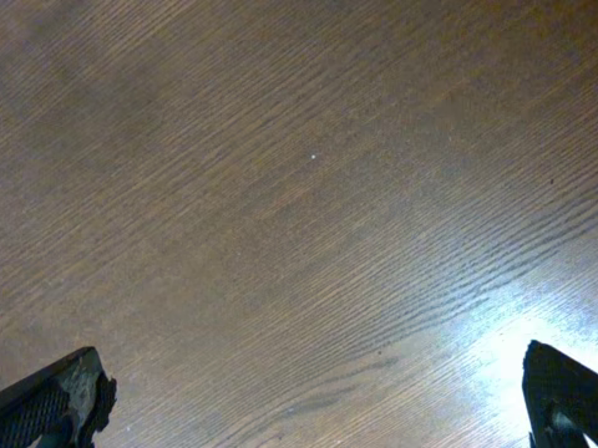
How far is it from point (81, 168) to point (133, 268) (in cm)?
7.5

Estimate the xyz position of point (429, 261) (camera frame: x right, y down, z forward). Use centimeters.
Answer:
(8.8, 2.6, 27.4)

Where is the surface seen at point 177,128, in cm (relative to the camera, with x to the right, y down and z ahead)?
(-8.0, -6.3, 26.6)

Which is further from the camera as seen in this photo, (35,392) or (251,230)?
(251,230)

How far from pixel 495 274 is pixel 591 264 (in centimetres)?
6.7

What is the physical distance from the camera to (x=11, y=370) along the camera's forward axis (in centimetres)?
28.0

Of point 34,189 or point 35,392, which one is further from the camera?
point 34,189

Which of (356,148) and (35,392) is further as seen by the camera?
(356,148)

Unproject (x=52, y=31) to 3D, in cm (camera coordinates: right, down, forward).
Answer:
(-16.0, -12.5, 26.0)

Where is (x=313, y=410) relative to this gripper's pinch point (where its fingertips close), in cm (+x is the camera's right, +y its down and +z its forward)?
(1.1, 9.6, 18.8)

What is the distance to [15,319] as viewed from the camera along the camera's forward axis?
276 mm

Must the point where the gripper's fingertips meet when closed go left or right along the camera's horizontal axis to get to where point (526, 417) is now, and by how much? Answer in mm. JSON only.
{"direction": "right", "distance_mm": 48}

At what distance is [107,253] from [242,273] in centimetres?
9.2

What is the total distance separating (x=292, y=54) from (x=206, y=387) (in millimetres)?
234

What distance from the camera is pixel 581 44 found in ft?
0.86

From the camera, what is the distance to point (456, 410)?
0.28 meters

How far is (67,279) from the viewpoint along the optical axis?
0.27 m

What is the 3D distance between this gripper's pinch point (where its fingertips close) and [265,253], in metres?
0.18

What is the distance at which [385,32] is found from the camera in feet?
0.86

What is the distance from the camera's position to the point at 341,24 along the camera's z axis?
26.0 cm

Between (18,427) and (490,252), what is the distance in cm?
27.3

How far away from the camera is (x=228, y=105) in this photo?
26.4cm

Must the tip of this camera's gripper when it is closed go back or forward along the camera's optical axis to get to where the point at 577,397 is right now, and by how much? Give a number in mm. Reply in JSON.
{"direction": "back", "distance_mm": 28}

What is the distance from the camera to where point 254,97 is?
0.866ft

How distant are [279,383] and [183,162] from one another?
0.543 feet
